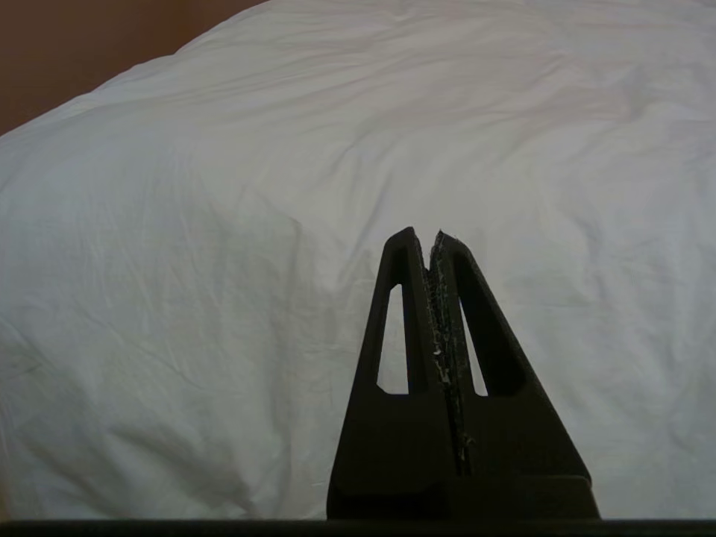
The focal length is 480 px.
I'm wondering how far the hanging duvet near (288,186) is from point (562,259). No need to be exact.
about 237 mm
Point (140,455) — depth? No need to be exact.
about 422 mm
which one closer to camera, point (358,129) or the hanging duvet near (288,186)?
the hanging duvet near (288,186)
what is distance of point (222,107) to the camera
No need to be exact.
about 525 mm
When you look at this photo, can you tell me which of the two, point (433,124) or point (574,279), is positioned farther away from the camera that took it?
point (433,124)
